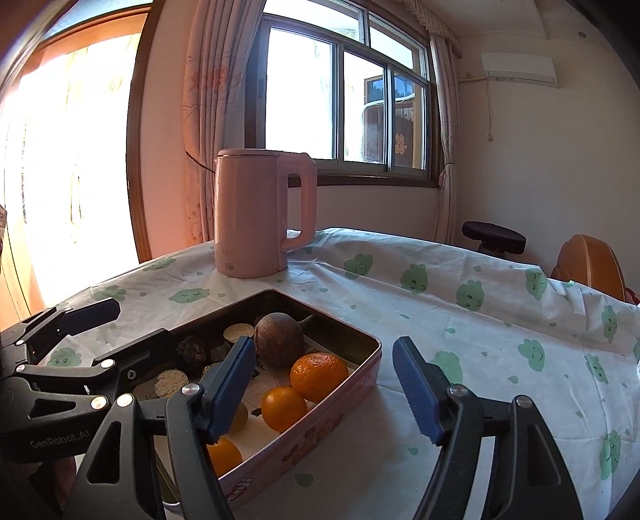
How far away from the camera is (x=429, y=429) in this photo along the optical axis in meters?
0.063

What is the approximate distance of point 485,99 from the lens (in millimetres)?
1551

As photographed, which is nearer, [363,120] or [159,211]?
[159,211]

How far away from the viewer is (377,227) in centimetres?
172.2

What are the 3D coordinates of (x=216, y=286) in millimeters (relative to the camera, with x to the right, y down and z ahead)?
(-174, 17, 374)

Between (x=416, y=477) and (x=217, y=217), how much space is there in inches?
17.43

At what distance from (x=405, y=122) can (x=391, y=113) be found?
0.297 metres

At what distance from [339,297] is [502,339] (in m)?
0.236

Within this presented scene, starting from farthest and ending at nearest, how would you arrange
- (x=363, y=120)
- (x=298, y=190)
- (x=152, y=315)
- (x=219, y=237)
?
(x=363, y=120) → (x=298, y=190) → (x=219, y=237) → (x=152, y=315)

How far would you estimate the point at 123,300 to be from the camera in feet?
0.955

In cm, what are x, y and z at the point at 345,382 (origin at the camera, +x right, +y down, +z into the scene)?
(1.5, 7.2, 15.3)

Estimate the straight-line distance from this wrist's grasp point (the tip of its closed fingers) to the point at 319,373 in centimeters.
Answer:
5.8

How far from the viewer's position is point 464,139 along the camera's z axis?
190.5 cm

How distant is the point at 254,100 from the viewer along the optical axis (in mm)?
907

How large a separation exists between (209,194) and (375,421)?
964mm

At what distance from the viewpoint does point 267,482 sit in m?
0.111

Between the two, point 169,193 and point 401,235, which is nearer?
point 169,193

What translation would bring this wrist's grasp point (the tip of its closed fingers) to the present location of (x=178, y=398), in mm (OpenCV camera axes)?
(-50, 5, -65)

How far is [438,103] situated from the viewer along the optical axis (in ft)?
5.510

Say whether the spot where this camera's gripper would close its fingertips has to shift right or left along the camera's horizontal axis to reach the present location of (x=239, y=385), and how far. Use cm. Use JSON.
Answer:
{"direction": "left", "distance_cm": 3.6}

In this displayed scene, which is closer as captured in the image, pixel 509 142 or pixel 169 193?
pixel 169 193

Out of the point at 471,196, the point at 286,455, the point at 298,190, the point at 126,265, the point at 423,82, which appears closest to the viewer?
the point at 286,455

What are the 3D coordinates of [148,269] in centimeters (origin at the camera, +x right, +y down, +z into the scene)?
(-31.8, -1.1, 36.5)

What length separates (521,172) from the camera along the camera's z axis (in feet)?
5.144

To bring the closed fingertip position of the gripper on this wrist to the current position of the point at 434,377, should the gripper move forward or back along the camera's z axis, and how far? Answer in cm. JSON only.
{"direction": "back", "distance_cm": 5.2}

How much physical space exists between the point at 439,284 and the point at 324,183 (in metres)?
1.127

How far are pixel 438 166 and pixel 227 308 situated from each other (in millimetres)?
2352
